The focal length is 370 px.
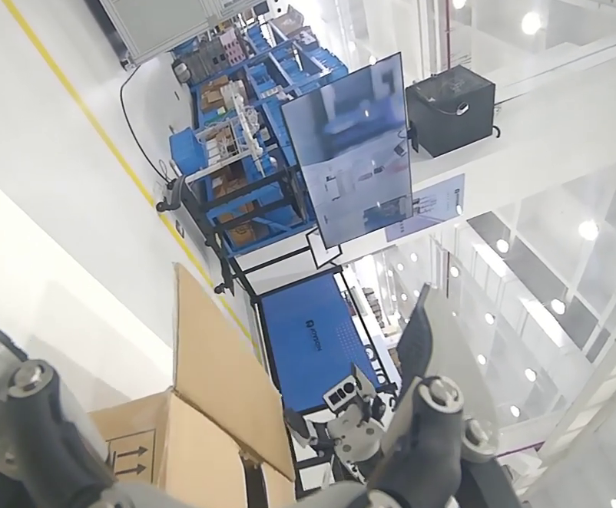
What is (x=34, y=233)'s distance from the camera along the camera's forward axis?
34.9 centimetres

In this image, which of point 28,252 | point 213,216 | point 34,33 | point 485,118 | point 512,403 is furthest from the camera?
point 512,403

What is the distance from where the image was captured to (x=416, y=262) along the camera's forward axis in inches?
267.48

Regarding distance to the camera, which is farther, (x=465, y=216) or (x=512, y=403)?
(x=512, y=403)

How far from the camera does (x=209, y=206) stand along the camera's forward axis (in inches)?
115.94

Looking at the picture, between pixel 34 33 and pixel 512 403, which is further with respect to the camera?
pixel 512 403

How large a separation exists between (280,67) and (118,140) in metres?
3.34

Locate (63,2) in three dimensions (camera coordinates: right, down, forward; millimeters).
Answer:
(-1551, -1639, 2134)

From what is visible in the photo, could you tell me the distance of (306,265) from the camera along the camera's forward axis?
4003 mm

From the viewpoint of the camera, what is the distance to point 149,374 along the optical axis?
1.588ft

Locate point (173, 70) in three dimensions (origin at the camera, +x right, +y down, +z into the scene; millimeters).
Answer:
(-1803, -2504, 4819)

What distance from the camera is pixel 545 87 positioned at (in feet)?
13.12

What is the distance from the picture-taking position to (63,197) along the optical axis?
56.75 inches

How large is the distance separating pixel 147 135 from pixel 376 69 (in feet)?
5.74

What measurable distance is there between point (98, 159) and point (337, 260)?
8.263ft

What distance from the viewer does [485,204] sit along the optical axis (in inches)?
166.22

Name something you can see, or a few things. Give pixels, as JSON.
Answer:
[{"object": "box", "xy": [201, 444]}]

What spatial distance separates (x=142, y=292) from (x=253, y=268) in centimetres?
194.9
